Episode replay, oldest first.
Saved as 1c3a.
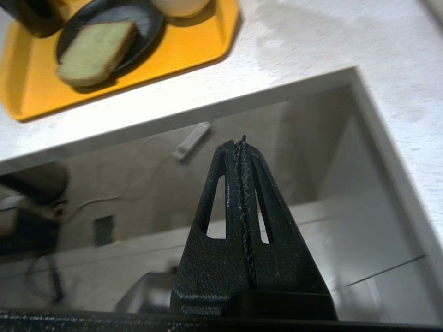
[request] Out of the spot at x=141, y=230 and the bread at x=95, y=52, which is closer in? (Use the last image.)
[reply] Going with the bread at x=95, y=52.
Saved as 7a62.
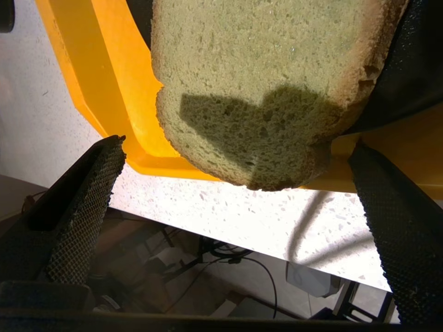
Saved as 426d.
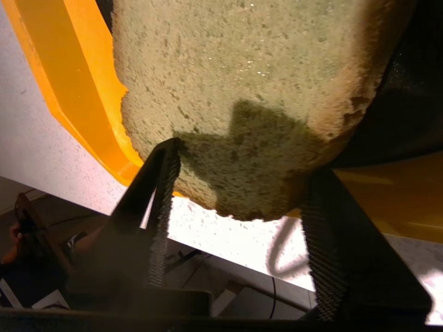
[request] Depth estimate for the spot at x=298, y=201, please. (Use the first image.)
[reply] Roughly 45.8in from the viewpoint.
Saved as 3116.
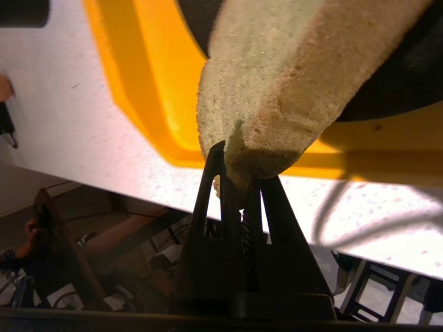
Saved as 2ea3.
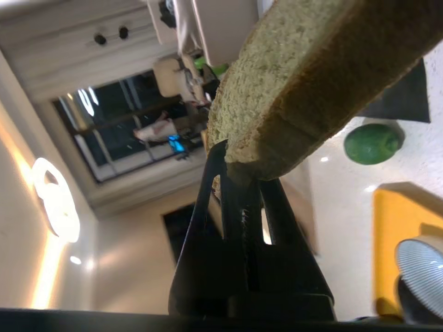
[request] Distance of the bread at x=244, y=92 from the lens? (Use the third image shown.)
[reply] Looks like 3.8in.
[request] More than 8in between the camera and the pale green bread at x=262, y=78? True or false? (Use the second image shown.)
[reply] false
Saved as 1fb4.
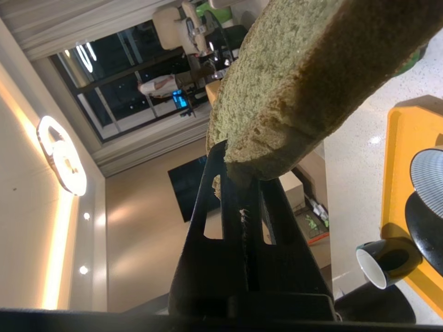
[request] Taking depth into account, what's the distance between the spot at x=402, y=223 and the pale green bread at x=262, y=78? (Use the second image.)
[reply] approx 2.5in
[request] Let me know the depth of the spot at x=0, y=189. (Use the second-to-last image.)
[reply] The spot at x=0, y=189 sits about 123.9in away.
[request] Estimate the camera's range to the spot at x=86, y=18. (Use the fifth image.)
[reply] The camera is 148.7in from the spot at x=86, y=18.
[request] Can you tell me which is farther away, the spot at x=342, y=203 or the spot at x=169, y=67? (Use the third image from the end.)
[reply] Probably the spot at x=169, y=67.
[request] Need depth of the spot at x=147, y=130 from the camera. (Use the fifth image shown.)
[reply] The depth is 186.3in.
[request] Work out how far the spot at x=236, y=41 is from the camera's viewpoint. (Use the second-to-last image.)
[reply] I'd say 76.4in.
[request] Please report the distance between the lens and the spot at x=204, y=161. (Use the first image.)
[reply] Close to 53.5in.
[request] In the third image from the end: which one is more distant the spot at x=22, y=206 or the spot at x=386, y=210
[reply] The spot at x=22, y=206 is further.
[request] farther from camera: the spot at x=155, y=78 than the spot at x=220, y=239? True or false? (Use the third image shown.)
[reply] false
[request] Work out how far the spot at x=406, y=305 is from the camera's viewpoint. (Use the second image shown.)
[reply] About 3.3in.
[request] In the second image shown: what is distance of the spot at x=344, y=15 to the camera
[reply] It's about 3.4in away.
